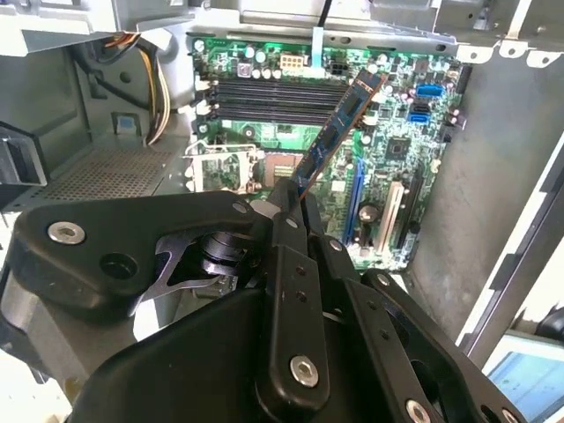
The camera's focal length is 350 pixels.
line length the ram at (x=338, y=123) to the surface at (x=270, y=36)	189 millimeters
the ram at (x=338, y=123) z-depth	150 millimeters
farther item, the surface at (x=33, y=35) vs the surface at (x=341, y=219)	The surface at (x=341, y=219)
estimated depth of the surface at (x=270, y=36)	298 millimeters
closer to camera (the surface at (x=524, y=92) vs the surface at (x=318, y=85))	The surface at (x=524, y=92)
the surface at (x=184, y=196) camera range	101 millimeters
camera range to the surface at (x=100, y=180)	259 millimeters
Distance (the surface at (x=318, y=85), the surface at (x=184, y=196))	239 millimeters
